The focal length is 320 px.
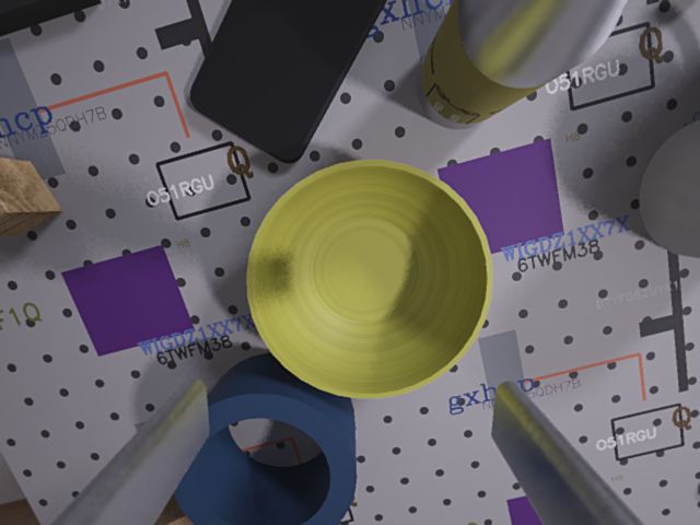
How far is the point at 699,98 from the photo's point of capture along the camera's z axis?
18.9 centimetres

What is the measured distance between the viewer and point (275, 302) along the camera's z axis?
0.600ft

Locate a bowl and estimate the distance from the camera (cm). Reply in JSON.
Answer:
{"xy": [370, 279], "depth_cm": 20.5}

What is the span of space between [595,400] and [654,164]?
0.528 ft

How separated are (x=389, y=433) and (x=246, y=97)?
0.239 metres

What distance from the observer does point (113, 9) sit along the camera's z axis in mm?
179

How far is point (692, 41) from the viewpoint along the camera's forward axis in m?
0.184

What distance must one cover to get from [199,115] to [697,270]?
0.331m

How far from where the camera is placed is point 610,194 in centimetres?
19.9

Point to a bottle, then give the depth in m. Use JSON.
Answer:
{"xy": [505, 54], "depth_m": 0.106}

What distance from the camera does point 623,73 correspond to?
7.35 inches

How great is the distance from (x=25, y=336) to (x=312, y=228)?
21.0 cm

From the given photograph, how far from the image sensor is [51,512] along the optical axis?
24.2 centimetres

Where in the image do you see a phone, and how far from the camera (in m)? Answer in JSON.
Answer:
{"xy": [280, 68], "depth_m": 0.178}

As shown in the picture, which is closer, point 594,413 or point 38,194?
point 38,194

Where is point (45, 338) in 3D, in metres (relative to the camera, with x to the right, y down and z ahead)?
(-0.206, 0.051, 0.215)

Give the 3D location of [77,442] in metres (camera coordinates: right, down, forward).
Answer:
(-0.197, 0.130, 0.230)

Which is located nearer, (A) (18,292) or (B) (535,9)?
(B) (535,9)

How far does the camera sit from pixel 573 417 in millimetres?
229

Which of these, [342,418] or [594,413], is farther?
[594,413]
